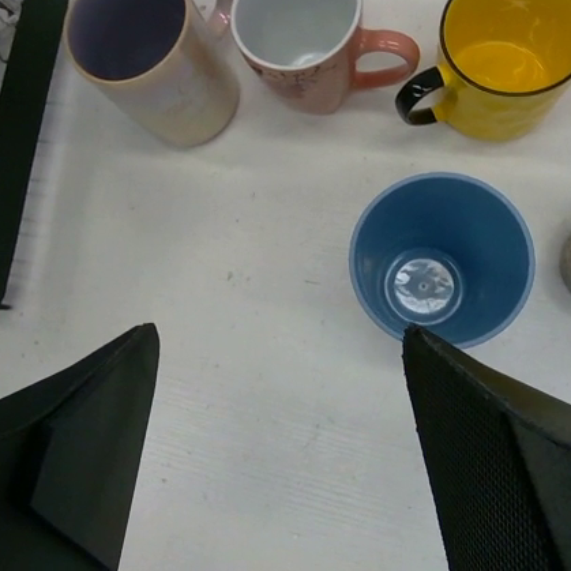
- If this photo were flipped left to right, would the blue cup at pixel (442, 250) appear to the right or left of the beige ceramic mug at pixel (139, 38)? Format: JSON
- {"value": "left"}
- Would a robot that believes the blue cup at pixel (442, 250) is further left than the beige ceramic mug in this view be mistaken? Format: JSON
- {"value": "yes"}
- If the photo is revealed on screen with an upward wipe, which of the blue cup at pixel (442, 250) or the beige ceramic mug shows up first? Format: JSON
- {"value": "the blue cup"}
